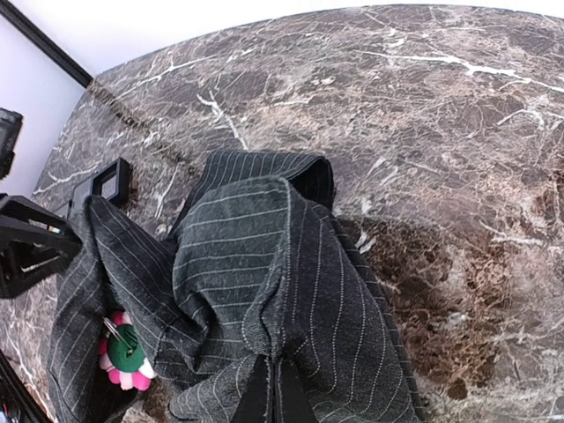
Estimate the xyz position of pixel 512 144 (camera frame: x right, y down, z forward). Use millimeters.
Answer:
(220, -63, 214)

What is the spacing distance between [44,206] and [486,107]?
0.73m

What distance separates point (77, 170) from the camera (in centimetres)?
47.5

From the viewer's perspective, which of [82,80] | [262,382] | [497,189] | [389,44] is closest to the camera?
[262,382]

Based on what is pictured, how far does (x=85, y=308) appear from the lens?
18.9 cm

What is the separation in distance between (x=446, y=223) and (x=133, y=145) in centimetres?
42.4

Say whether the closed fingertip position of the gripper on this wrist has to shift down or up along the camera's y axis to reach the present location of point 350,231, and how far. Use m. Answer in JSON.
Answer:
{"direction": "up", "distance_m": 0.036}

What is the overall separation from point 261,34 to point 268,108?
17.3 cm

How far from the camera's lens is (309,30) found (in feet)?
1.23

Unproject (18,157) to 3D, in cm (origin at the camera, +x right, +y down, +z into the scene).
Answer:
(-59.4, -12.7, 52.1)

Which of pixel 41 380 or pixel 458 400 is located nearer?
pixel 458 400

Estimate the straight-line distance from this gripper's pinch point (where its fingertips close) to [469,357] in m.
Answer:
0.17

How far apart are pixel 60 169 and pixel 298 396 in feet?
2.14

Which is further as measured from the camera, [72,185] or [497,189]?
[72,185]

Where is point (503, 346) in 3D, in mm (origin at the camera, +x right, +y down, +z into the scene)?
(170, 100, 163)

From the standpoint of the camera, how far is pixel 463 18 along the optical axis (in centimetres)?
28.7

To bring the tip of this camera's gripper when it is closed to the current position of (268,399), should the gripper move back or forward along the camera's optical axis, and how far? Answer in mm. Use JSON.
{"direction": "back", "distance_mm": 26}

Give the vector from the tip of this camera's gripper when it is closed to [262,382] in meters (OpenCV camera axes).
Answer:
(-0.004, -0.006, -0.021)

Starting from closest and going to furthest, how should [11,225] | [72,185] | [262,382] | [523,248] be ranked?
1. [262,382]
2. [11,225]
3. [523,248]
4. [72,185]

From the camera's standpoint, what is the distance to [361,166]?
0.27 metres

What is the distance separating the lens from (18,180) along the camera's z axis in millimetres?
521

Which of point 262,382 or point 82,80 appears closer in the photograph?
point 262,382

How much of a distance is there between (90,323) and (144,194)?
20.8 centimetres

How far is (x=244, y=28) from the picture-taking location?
441 mm

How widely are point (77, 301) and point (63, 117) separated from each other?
0.66m

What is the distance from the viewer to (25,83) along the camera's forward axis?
0.51 m

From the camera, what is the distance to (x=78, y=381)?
17.1 cm
